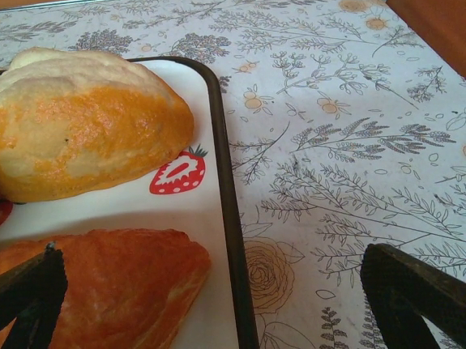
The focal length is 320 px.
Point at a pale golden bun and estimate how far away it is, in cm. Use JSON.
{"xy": [69, 125], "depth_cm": 16.3}
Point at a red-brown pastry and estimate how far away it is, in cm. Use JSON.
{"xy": [109, 283], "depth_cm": 12.3}
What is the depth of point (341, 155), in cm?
21.0
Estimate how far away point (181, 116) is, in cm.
19.6
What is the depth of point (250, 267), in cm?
16.8
